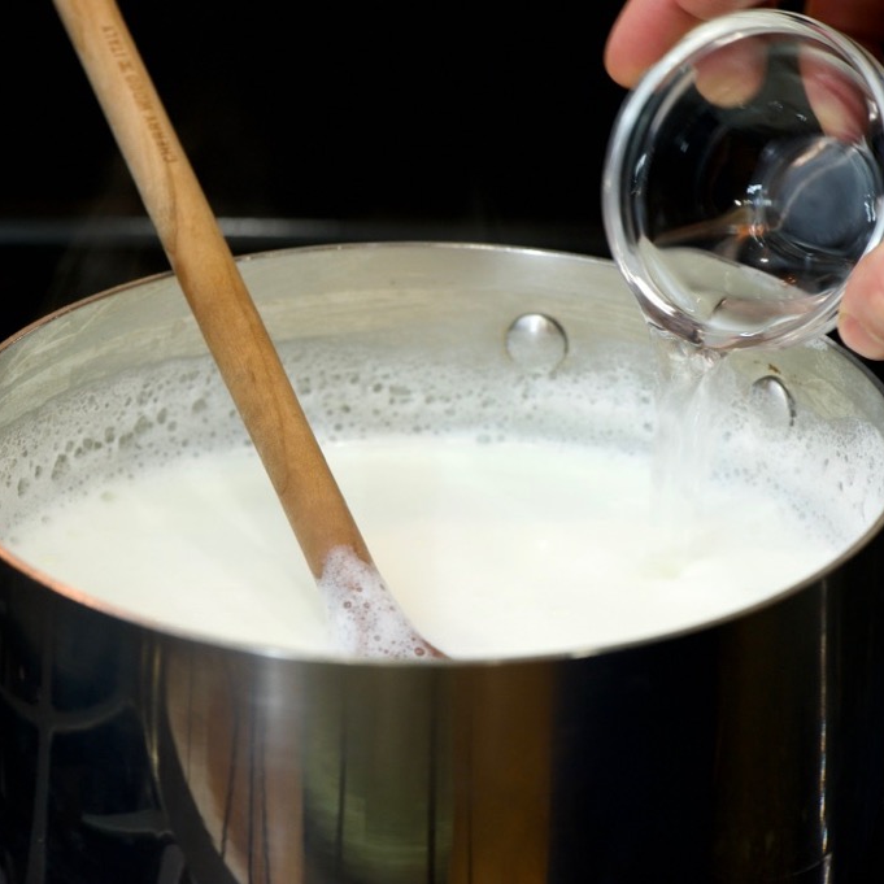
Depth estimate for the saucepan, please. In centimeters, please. 36.3
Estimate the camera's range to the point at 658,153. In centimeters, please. 50.2
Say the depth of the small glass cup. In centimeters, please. 50.4
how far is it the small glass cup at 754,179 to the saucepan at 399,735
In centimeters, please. 19.0
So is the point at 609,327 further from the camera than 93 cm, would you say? No
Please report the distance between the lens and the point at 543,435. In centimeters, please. 60.3
